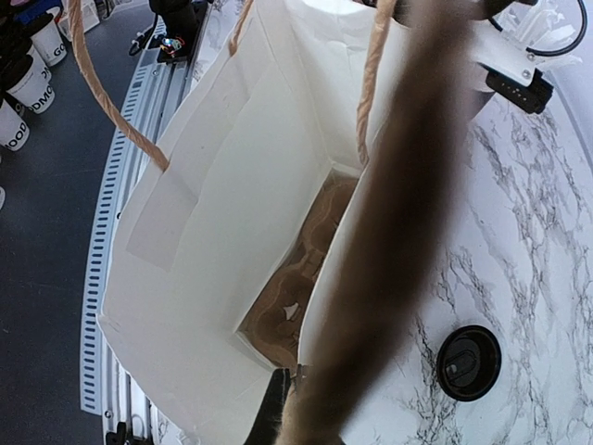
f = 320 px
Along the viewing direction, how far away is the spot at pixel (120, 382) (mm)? 337 millimeters
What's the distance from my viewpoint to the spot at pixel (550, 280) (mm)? 339 millimeters
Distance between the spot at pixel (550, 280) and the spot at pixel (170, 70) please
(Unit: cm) 69.5 centimeters
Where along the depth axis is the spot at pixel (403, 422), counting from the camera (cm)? 30.2 centimeters
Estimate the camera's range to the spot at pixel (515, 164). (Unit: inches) 15.8 inches
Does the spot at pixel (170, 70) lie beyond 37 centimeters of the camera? yep
